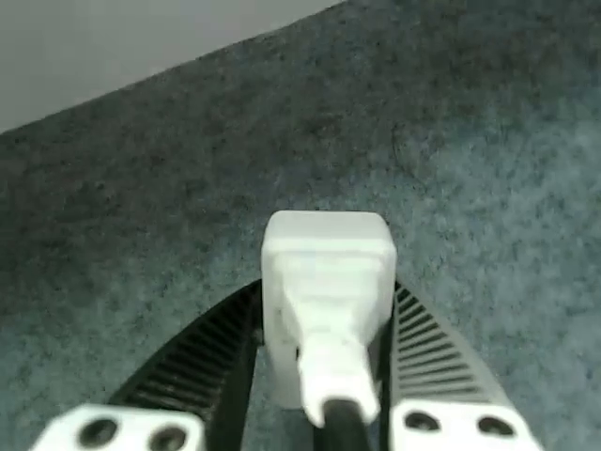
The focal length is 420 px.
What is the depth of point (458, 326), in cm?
15.7
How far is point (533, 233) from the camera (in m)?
0.17
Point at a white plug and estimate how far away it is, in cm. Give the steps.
Pixel: (329, 262)
Edge pixels: (264, 318), (388, 318)
Apparent size = 388 - 264 = 124 px
True size ≈ 3.2 cm
Distance from the camera = focal length * true size / apparent size = 420 * 3.2 / 124 = 10.8 cm
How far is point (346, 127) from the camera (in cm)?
20.1
